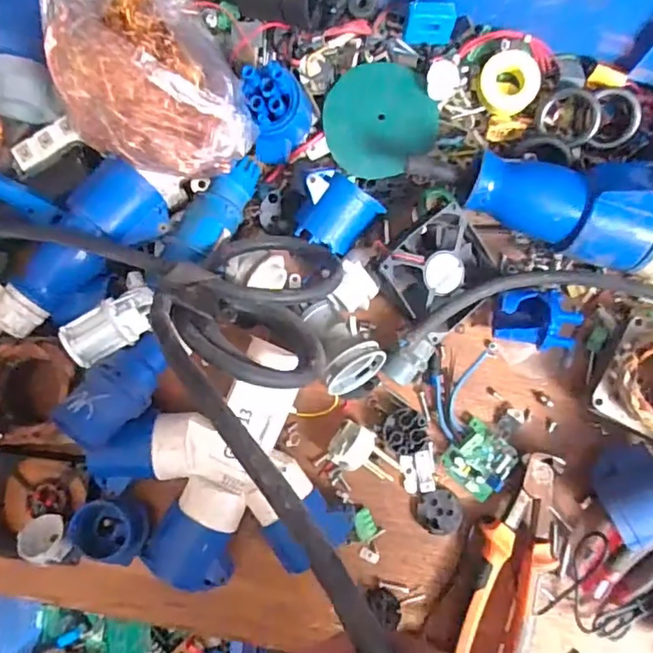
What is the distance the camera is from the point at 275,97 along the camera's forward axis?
16.19 inches

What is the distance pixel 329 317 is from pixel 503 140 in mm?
208

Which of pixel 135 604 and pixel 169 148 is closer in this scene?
pixel 169 148

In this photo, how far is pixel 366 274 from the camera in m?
0.430

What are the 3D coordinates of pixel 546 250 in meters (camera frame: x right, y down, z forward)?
(0.184, -0.064, 0.460)

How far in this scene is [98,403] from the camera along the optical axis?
0.381 m

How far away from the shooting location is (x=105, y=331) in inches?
15.77

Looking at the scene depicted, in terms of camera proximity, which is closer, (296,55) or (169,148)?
(169,148)

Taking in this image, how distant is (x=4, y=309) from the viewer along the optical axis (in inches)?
15.05

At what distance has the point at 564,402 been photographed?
450 millimetres

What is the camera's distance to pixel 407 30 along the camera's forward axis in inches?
17.59

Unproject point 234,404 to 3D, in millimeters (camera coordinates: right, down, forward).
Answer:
(-70, 59, 415)

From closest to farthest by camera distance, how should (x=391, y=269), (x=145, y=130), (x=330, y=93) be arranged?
(x=145, y=130), (x=391, y=269), (x=330, y=93)

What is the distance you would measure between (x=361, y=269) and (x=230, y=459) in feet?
0.580

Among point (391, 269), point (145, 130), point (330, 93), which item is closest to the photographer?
point (145, 130)

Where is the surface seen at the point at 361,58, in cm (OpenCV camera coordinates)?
(2.9, -22.3, 45.9)

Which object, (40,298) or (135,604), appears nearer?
(40,298)

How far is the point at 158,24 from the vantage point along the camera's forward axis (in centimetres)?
33.2

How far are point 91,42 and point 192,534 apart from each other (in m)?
0.338

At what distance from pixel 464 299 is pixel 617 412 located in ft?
0.467

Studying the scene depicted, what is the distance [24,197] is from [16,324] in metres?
0.104

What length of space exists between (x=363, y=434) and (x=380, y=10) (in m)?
0.348

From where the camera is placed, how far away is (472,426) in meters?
0.447
